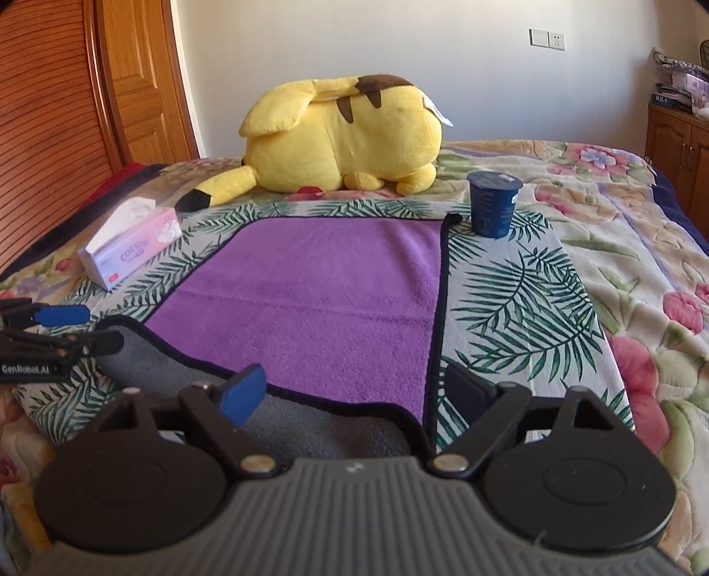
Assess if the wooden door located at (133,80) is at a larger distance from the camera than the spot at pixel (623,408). yes
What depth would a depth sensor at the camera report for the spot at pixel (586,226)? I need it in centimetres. Its depth is about 40.9 cm.
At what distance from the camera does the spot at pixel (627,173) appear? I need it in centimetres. The camera is 54.8 cm from the spot at pixel (627,173).
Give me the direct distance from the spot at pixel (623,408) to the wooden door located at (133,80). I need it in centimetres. Estimated: 198.4 cm.
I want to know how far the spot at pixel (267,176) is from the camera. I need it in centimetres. Around 57.0 cm.
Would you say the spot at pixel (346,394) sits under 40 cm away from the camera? yes
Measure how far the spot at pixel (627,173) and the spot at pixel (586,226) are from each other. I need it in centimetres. It's about 37.2 cm.
